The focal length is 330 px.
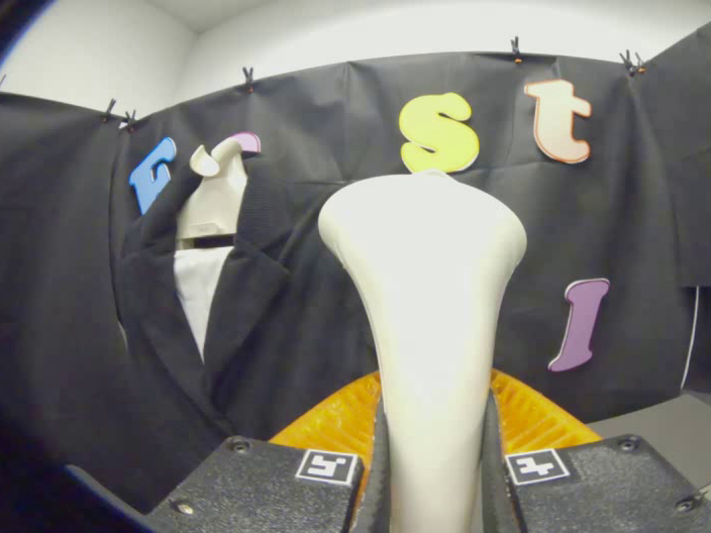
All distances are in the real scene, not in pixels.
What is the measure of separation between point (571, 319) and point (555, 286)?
0.123m

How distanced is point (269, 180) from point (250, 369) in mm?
218

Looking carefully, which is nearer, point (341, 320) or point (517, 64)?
point (341, 320)

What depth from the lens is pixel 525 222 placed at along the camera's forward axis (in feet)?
2.252

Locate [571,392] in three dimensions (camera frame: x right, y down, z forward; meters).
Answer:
(0.582, 0.443, 0.720)

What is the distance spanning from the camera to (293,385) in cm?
29.4

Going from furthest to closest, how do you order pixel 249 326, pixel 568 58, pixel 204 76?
pixel 204 76
pixel 568 58
pixel 249 326

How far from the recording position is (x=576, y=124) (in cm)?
62.1

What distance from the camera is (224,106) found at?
2.951 ft

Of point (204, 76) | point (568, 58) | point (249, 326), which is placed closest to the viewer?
point (249, 326)

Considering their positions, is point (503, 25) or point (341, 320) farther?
point (503, 25)

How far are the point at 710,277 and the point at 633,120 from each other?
1.832 ft

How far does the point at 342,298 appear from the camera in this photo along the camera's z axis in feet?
1.005

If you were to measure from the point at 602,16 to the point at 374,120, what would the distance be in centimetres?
94.7

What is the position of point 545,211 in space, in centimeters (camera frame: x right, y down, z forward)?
(45.0, -14.8, 67.2)

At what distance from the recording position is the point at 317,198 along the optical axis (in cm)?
31.9

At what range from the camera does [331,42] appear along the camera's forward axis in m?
0.800

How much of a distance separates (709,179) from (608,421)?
0.676 meters

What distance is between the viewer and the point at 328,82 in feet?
2.628

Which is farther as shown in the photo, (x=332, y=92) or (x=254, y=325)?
(x=332, y=92)

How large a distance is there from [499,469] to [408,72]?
37.70 inches

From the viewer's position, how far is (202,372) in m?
0.332

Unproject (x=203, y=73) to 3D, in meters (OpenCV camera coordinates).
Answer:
(-0.670, -0.807, 0.942)
